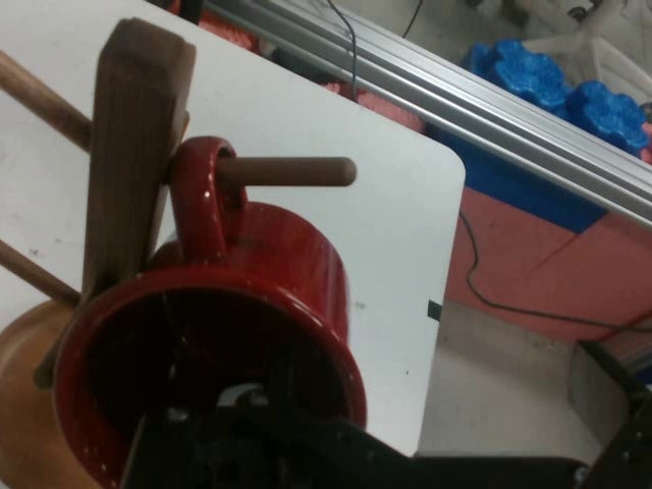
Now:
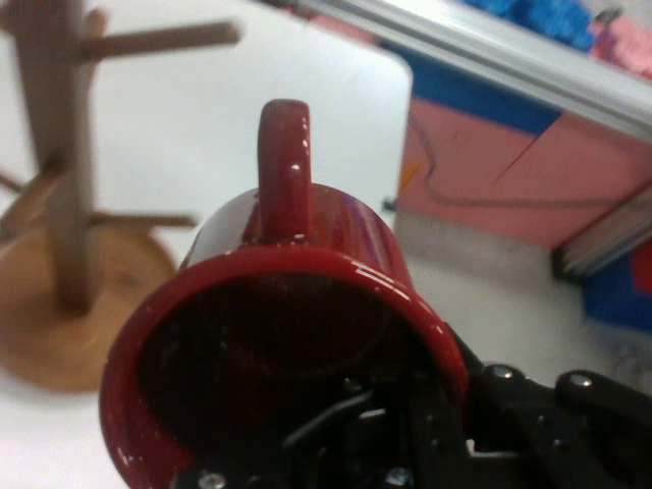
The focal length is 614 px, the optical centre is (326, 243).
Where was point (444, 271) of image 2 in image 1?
[468, 360]
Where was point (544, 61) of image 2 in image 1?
[596, 162]
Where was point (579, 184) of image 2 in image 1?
[617, 286]
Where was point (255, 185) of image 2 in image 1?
hidden
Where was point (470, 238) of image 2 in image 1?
[496, 328]
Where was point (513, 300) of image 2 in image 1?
[539, 398]
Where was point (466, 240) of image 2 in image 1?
[492, 329]
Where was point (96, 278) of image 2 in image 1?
hidden
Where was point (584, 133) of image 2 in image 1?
[628, 236]
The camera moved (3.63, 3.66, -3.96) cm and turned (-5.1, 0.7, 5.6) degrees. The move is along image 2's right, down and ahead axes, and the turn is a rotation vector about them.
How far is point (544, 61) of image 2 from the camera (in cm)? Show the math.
Same point in image 1: (596, 162)
Lens distortion: small
Corrected for the turn = (596, 162) rotated by (5.1, -0.7, -5.6) degrees = (580, 80)
Parallax in x = 580 - 544 = 36 px
Pixels from centre = 580 - 326 = 254 px
Depth = (focal length * move right - pixels from centre * move ahead) / parallax = (614 * 3.63 - 254 * (-3.96)) / 36 = (2228.82 - (-1005.84)) / 36 = 3234.66 / 36 = 89.9 cm
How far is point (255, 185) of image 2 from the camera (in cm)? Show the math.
Same point in image 1: hidden, so can't triangulate
Depth: about 57.2 cm
